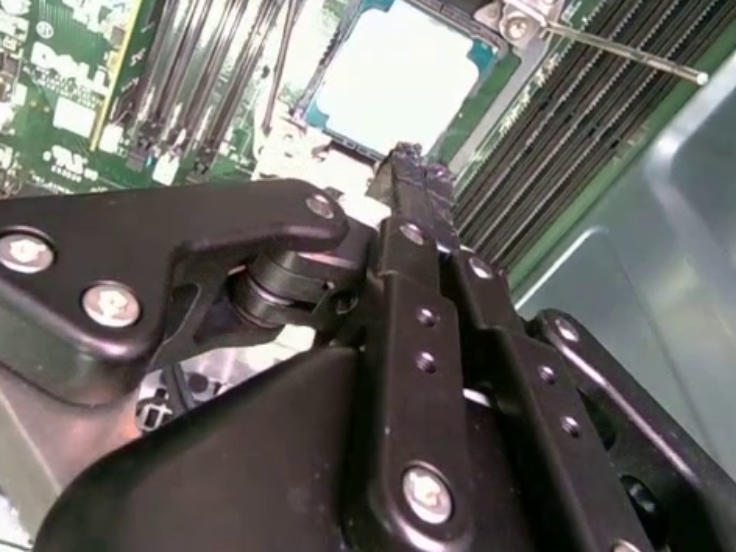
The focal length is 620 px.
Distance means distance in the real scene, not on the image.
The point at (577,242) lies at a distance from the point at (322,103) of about 0.112m.
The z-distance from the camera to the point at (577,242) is 0.239m.
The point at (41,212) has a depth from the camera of 0.076m.
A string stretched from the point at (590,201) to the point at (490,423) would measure 0.166m.
